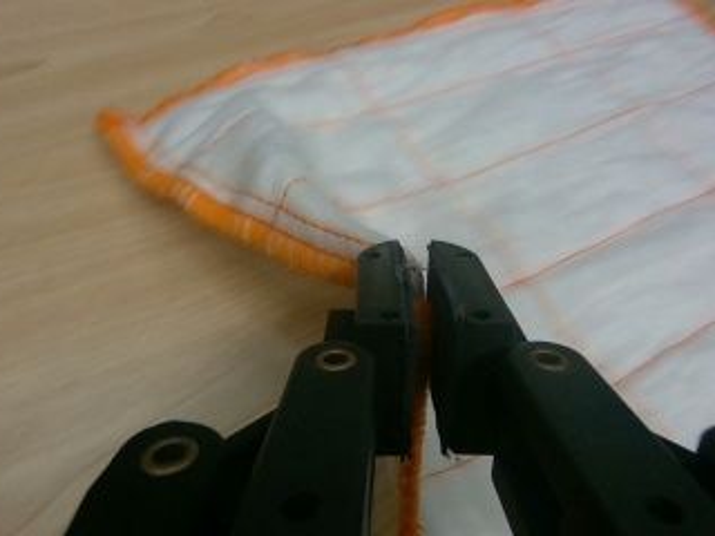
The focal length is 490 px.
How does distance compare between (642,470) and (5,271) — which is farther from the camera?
(5,271)

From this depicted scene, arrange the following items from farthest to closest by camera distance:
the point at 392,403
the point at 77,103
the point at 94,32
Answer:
1. the point at 94,32
2. the point at 77,103
3. the point at 392,403

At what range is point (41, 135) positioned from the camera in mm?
167

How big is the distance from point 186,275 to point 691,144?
201 mm

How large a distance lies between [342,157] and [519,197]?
0.064 m

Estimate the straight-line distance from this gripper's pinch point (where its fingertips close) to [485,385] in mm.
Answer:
40

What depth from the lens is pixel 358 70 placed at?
0.201 metres

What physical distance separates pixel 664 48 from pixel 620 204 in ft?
0.380

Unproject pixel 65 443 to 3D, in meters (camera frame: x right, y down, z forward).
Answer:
(-0.070, 0.042, 0.117)

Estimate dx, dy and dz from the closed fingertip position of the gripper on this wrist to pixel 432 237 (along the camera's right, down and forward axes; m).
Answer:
(0.012, -0.017, 0.045)

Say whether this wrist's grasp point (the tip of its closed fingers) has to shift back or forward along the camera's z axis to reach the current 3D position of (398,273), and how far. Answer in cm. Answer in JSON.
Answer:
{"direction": "back", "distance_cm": 1.9}

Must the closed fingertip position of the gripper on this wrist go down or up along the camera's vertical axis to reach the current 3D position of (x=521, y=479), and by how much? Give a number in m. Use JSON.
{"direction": "down", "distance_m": 0.022}

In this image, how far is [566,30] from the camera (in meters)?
0.232

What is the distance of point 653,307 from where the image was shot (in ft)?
0.495

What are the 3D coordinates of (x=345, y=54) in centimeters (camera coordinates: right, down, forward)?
(-0.5, -9.1, 20.6)

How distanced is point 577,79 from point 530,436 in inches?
7.80

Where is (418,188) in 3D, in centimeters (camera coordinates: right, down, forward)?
(2.1, -2.8, 16.9)

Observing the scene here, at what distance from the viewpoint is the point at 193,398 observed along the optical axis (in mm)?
125

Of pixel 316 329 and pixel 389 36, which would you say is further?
pixel 389 36

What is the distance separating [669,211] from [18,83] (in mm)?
243

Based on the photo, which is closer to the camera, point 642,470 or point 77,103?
point 642,470

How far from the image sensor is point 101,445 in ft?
0.384

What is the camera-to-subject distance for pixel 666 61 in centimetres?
22.5

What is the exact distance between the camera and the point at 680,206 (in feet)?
0.573

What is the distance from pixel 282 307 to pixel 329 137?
2.81 inches

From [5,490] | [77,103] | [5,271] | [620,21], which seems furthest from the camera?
[620,21]

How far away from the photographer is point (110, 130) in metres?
0.168
